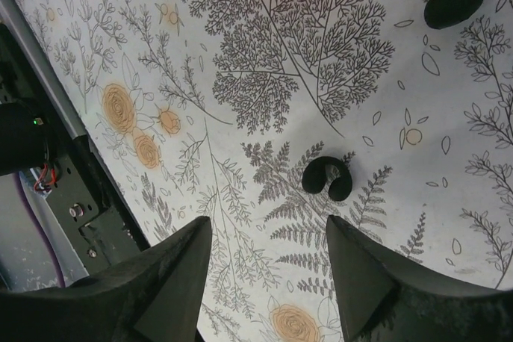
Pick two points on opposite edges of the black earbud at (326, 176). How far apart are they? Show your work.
Physical size ~ 2.6 cm
Edges: (304, 169), (351, 184)
Size in the image = sqrt((351 - 304)**2 + (184 - 169)**2) = 49 px
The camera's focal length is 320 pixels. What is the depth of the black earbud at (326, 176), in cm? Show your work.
Depth = focal length * physical size / size in the image = 320 * 2.6 / 49 = 17.0 cm
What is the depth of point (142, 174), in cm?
26.5
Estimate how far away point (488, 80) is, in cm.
12.9
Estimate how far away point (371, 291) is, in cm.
8.3
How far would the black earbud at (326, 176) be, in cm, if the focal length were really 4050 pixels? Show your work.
Depth = focal length * physical size / size in the image = 4050 * 2.6 / 49 = 214.9 cm
